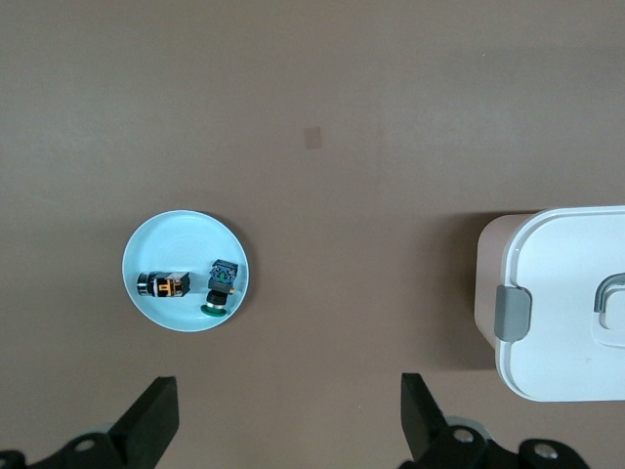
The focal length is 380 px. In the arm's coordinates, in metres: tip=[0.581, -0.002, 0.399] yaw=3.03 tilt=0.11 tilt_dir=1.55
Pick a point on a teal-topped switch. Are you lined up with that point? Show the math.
Teal-topped switch: pixel (221, 286)
Spot straight below the gripper: (305, 228)
Offset right in the image ≈ -0.124 m
Offset up in the image ≈ -0.077 m
Image right, in the arm's axes = (cos(yaw), sin(yaw)) = (cos(3.03), sin(3.03)) = (-0.994, 0.111)
Image up, in the arm's axes = (-sin(yaw), cos(yaw)) = (-0.111, -0.994)
Move = offset right × image right + offset up × image up = -0.124 × (-0.994, 0.111) + (-0.077) × (-0.111, -0.994) = (0.132, 0.063) m
Goal = tip + move = (0.581, -0.002) + (0.132, 0.063) = (0.713, 0.061) m
Distance to move = √(0.132² + 0.063²) = 0.146 m
Lined up (within 0.02 m)? 0.146 ≥ 0.02, so no
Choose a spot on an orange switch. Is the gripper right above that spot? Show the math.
Orange switch: pixel (162, 286)
Spot straight below the gripper: (305, 228)
Offset right in the image ≈ -0.206 m
Offset up in the image ≈ -0.072 m
Image right, in the arm's axes = (cos(yaw), sin(yaw)) = (cos(3.03), sin(3.03)) = (-0.994, 0.111)
Image up, in the arm's axes = (-sin(yaw), cos(yaw)) = (-0.111, -0.994)
Move = offset right × image right + offset up × image up = -0.206 × (-0.994, 0.111) + (-0.072) × (-0.111, -0.994) = (0.213, 0.049) m
Goal = tip + move = (0.581, -0.002) + (0.213, 0.049) = (0.794, 0.047) m
Distance to move = √(0.213² + 0.049²) = 0.219 m
Lined up (within 0.02 m)? 0.219 ≥ 0.02, so no
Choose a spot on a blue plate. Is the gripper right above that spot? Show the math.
Blue plate: pixel (186, 234)
Spot straight below the gripper: (305, 228)
Offset right in the image ≈ -0.179 m
Offset up in the image ≈ -0.005 m
Image right, in the arm's axes = (cos(yaw), sin(yaw)) = (cos(3.03), sin(3.03)) = (-0.994, 0.111)
Image up, in the arm's axes = (-sin(yaw), cos(yaw)) = (-0.111, -0.994)
Move = offset right × image right + offset up × image up = -0.179 × (-0.994, 0.111) + (-0.005) × (-0.111, -0.994) = (0.178, -0.015) m
Goal = tip + move = (0.581, -0.002) + (0.178, -0.015) = (0.759, -0.017) m
Distance to move = √(0.178² + (-0.015)²) = 0.179 m
Lined up (within 0.02 m)? 0.179 ≥ 0.02, so no
